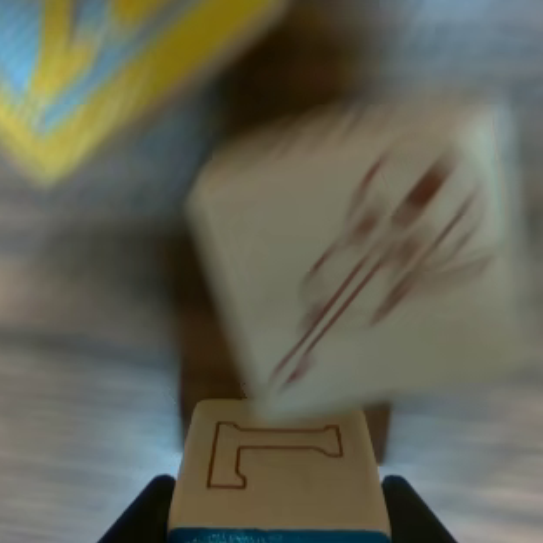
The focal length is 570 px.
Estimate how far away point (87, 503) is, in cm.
11.1
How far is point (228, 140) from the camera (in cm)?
8.2
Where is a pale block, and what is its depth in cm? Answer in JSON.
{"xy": [359, 235], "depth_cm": 5.7}
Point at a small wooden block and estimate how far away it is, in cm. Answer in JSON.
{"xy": [277, 522], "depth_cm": 7.1}
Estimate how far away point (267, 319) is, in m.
0.06
